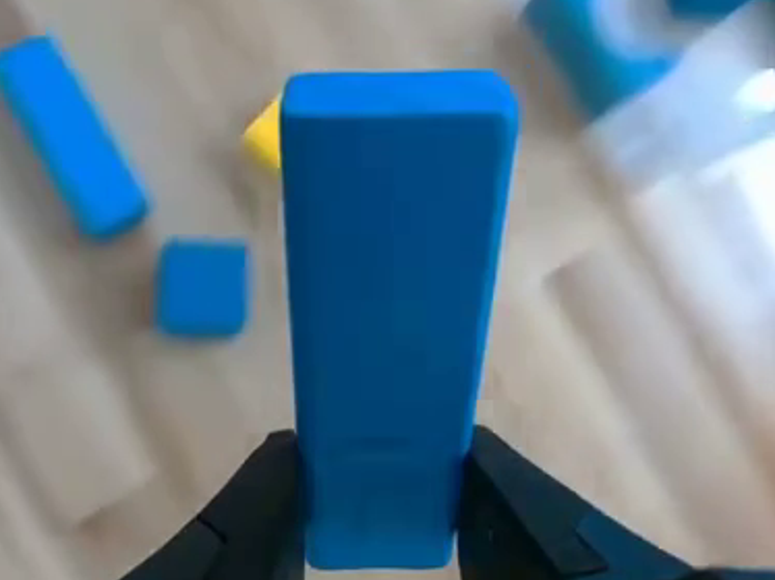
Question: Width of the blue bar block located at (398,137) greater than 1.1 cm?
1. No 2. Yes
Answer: 2

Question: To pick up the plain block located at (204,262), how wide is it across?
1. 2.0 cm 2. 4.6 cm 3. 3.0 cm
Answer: 3

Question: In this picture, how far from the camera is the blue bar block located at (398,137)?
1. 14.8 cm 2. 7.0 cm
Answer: 2

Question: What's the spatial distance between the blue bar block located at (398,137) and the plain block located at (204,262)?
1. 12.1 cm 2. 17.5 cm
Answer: 2

